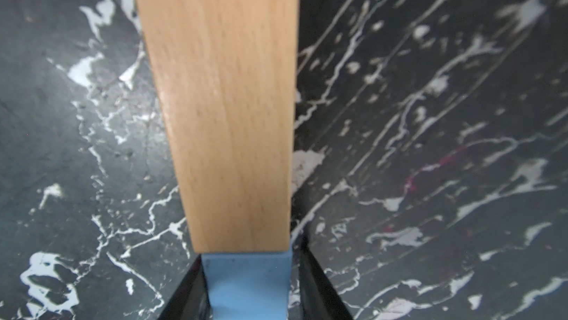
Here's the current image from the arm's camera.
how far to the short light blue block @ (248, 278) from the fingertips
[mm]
19
